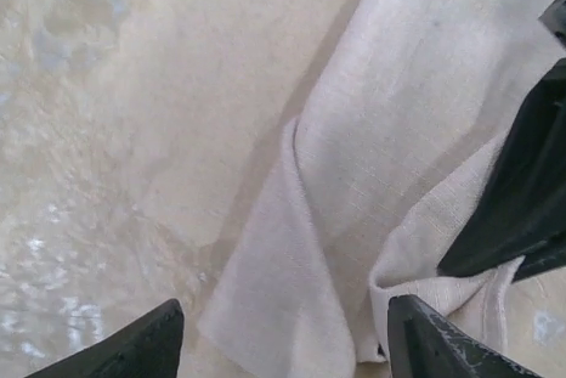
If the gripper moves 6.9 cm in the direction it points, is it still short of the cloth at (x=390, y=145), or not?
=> Yes.
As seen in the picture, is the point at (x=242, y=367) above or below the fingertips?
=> Below.
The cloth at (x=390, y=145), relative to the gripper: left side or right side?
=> Right.
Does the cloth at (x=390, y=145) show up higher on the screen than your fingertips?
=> Yes.
